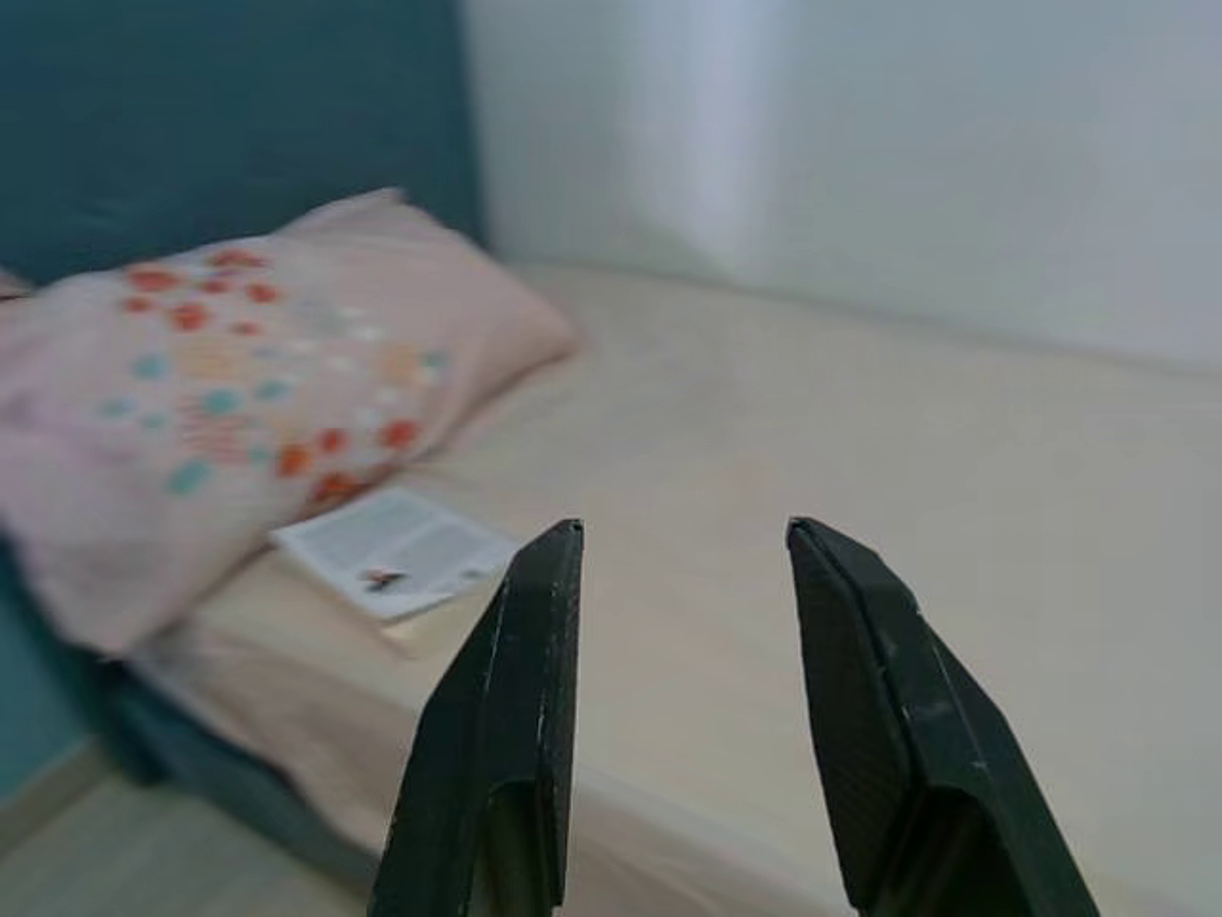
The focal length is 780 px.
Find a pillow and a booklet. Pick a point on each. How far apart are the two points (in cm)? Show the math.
Pillow: pixel (197, 400), depth ~ 71.0 cm
Booklet: pixel (396, 553), depth ~ 70.2 cm
Gap in the image plane ~ 23.1 cm
Depth gap = 71.0 - 70.2 = 0.8 cm
Straight-line distance = sqrt(gap in the image plane**2 + depth gap**2) = sqrt(23.1**2 + 0.8**2) = 23.1 cm
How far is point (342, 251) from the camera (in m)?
0.899
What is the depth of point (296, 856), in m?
0.895
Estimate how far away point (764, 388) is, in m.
0.921
